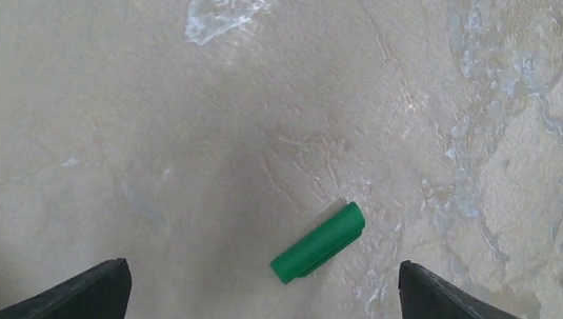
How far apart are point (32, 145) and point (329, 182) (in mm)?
114

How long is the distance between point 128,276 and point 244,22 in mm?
103

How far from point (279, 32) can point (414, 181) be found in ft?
0.272

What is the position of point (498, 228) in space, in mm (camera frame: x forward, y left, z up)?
(199, -97, -31)

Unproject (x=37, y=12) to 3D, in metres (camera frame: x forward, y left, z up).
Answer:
(0.168, 0.088, 0.053)

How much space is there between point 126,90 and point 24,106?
0.121 ft

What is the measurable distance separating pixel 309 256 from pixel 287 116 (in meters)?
0.057

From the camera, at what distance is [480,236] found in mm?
197

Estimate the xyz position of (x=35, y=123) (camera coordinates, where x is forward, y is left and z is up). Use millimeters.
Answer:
(168, 91, 13)

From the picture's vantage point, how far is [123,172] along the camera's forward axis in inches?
6.82

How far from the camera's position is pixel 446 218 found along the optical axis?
19.5cm

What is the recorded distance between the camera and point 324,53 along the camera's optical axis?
0.606 ft

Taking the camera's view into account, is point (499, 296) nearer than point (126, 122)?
No

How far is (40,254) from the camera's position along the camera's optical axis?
169mm

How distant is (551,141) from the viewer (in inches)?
7.95

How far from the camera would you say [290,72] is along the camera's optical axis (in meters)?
0.183

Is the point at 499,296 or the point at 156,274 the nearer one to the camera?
the point at 156,274

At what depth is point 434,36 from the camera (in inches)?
7.55

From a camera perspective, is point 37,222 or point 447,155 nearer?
point 37,222

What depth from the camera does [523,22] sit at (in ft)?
0.650

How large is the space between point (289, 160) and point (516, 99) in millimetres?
104
